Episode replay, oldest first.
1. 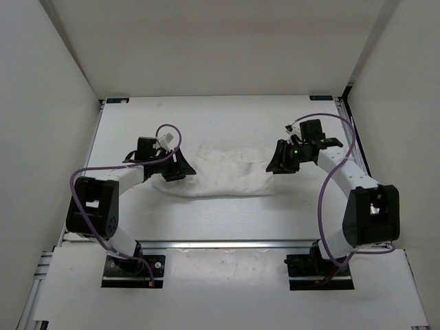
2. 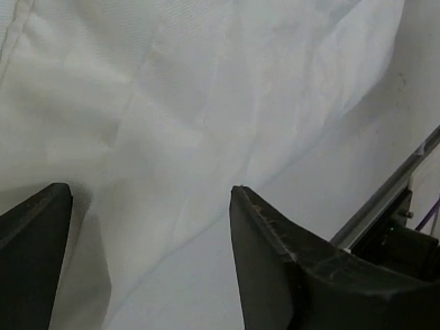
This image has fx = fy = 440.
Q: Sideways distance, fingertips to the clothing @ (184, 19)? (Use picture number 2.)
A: right by 1.3 centimeters
